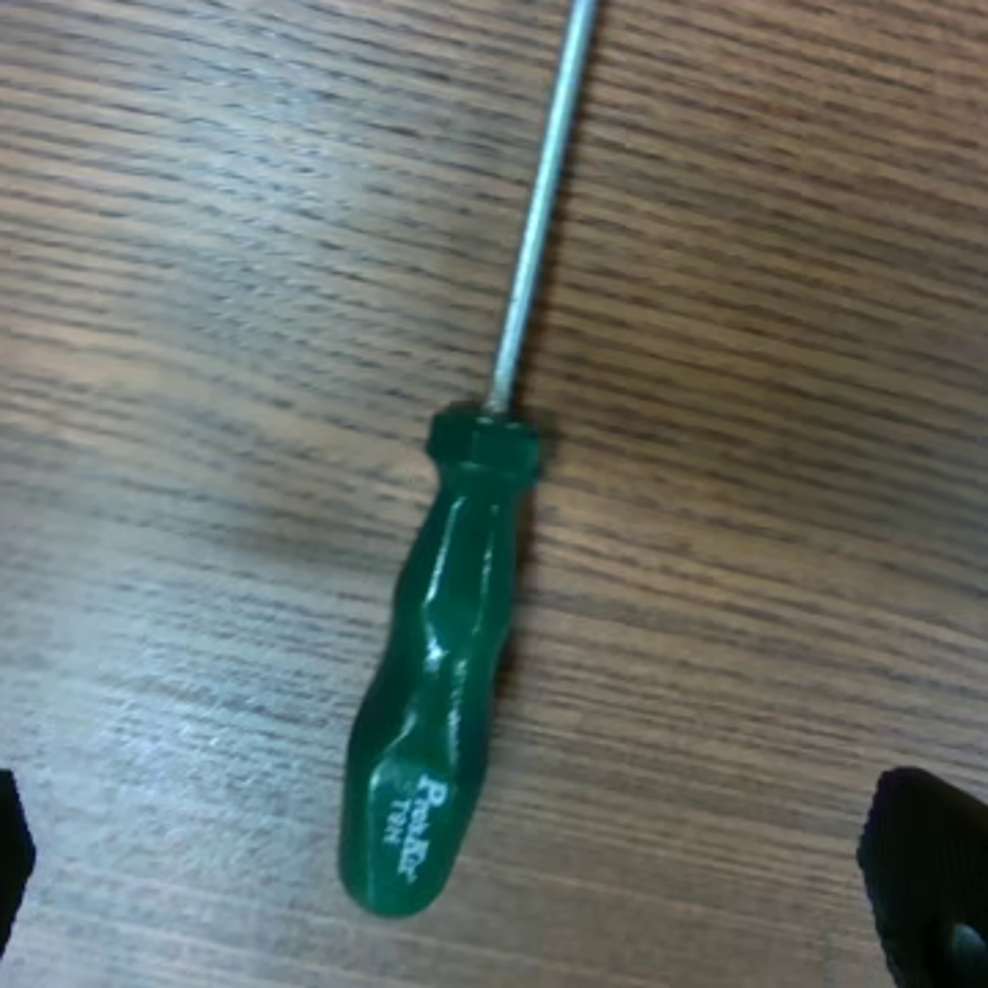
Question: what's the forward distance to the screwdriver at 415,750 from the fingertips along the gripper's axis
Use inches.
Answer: 0.7

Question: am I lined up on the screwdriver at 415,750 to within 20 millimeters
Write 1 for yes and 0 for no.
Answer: 1

